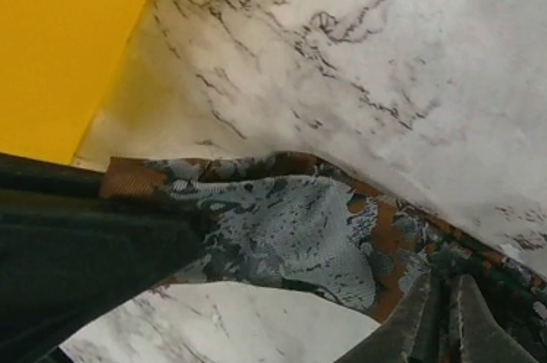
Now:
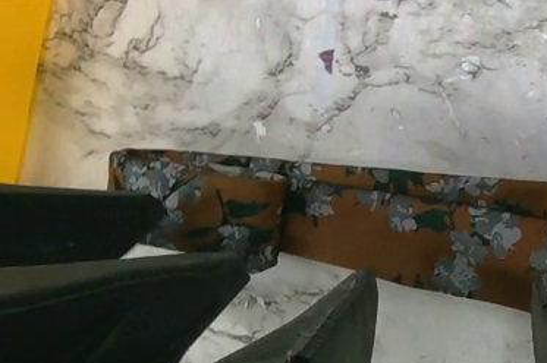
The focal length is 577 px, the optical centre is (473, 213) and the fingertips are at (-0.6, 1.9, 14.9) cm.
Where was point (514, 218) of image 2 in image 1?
out of view
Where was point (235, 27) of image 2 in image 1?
[525, 81]
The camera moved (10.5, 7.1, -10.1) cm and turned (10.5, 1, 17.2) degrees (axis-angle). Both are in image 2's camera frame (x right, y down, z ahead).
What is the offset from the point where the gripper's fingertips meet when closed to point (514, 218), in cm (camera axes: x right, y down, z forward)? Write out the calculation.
Match in image 1: out of view, so can't triangulate
Depth by eye ≈ 18.8 cm
Right of the camera = (x - centre x) · depth / focal length = (514 - 473) · 18.8 / 577 = 1.3 cm
Down from the camera = (y - centre y) · depth / focal length = (218 - 213) · 18.8 / 577 = 0.2 cm
From the fingertips = (right, down, depth) - fingertips = (1.3, 0.2, 18.8) - (-0.6, 1.9, 14.9) = (1.9, -1.7, 3.9) cm
If I closed now, would that point be between the fingertips? no
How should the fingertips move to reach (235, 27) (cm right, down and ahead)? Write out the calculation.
Match in image 1: (525, 81)
Lens distortion: small
Corrected for the turn = (525, 81) rotated by (-10.5, -1, -17.2) degrees = (489, 180)
Parallax in x = 489 - 235 = 254 px
Pixels from centre = 489 - 473 = 16 px
Depth = (focal length · move right - pixels from centre · move ahead) / parallax = (577 · 10.5 - 16 · (-10.1)) / 254 = (6058.5 - (-161.6)) / 254 = 6220.1 / 254 = 24.5 cm
Right of the camera = (x - centre x) · depth / focal length = (235 - 473) · 24.5 / 577 = -10.1 cm
Down from the camera = (y - centre y) · depth / focal length = (27 - 213) · 24.5 / 577 = -7.9 cm
From the fingertips = (right, down, depth) - fingertips = (-10.1, -7.9, 24.5) - (-0.6, 1.9, 14.9) = (-9.5, -9.8, 9.6) cm
If I closed now, would that point be between the fingertips? no
